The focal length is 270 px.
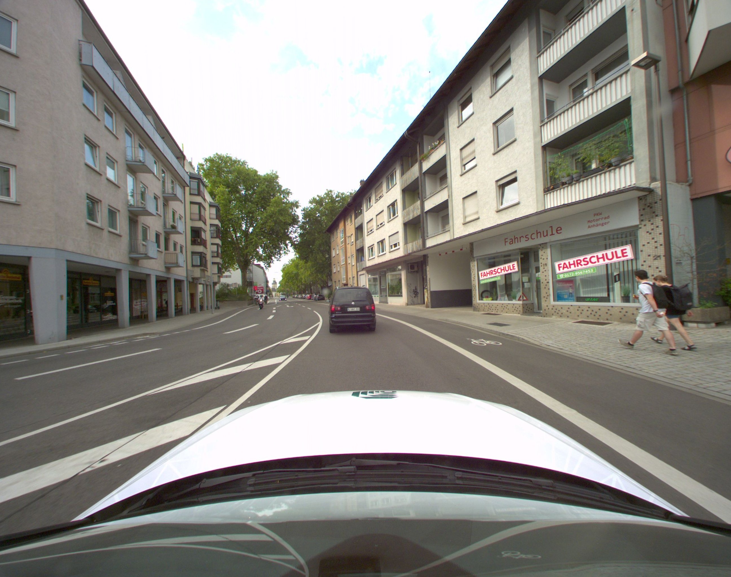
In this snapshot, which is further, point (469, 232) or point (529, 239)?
point (469, 232)

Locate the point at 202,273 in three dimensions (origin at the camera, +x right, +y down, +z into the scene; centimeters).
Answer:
(-1840, -148, 2983)

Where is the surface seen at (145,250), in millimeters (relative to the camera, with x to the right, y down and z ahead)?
(-15315, -2476, 18618)

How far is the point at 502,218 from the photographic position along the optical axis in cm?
1295

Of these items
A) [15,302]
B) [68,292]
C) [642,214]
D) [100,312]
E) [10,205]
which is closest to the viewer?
[642,214]

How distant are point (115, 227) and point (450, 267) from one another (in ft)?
68.3

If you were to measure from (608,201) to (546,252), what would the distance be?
106 inches

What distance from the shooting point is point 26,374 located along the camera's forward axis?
6.18 meters

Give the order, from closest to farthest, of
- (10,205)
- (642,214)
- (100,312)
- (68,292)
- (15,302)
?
(642,214)
(10,205)
(68,292)
(15,302)
(100,312)

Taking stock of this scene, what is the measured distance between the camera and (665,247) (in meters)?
7.19

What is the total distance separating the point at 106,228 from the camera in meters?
14.4

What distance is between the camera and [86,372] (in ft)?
19.6

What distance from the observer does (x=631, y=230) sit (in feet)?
29.2

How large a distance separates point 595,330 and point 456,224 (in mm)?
9783

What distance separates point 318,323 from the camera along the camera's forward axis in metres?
14.0

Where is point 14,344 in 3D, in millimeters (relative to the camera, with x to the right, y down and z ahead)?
(-14454, 2331, 11098)

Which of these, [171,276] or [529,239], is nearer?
[529,239]

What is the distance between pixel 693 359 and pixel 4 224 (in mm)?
20171

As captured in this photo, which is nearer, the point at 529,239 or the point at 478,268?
the point at 529,239

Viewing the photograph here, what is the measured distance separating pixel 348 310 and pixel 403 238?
14.5m

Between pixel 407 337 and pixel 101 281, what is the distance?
27.6 meters

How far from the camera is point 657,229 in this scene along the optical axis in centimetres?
773

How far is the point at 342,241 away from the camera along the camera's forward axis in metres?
41.3
